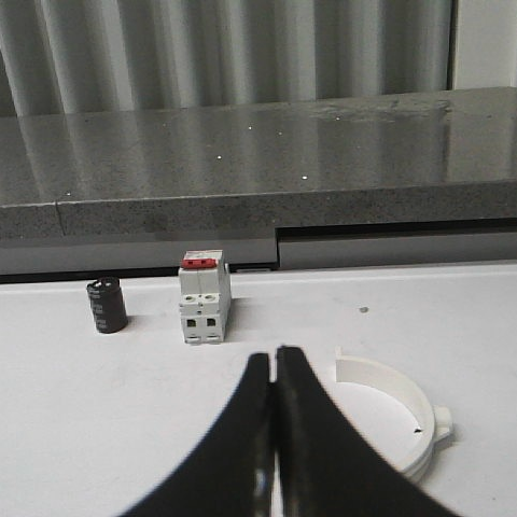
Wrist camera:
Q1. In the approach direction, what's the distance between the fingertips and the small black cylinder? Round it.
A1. 13 inches

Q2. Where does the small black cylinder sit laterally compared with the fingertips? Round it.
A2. 6 inches left

